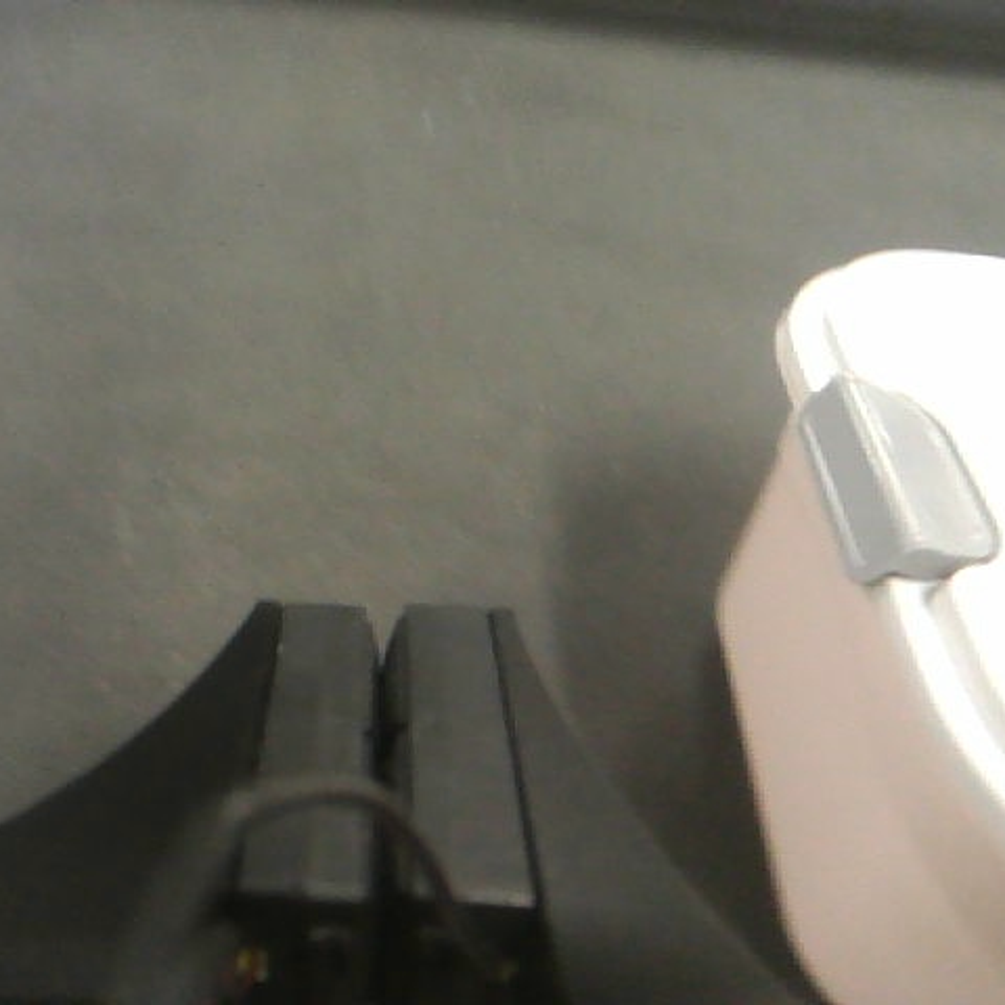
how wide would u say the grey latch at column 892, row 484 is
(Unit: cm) That'd be about 3.6 centimeters.
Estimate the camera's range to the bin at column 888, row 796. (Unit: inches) It's 10.5 inches away.
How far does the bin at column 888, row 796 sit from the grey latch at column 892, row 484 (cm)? Roughly 8.1 centimeters in a straight line.
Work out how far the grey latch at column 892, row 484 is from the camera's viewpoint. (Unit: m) The depth is 0.259 meters.
